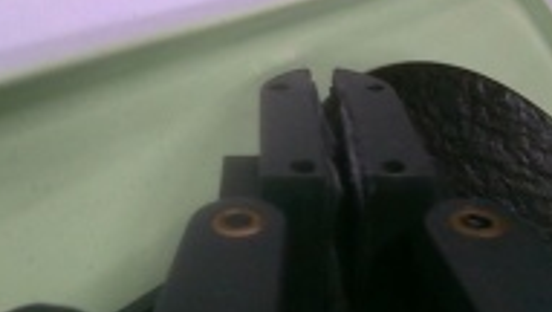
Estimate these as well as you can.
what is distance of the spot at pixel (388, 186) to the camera 8.0 cm
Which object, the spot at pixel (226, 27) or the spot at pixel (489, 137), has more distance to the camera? the spot at pixel (489, 137)
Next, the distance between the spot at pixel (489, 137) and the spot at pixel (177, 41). 10.0 cm
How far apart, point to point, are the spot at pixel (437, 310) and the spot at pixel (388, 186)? 1.6 cm
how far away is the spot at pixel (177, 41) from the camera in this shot 15.2 cm
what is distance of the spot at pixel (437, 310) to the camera 7.3 cm
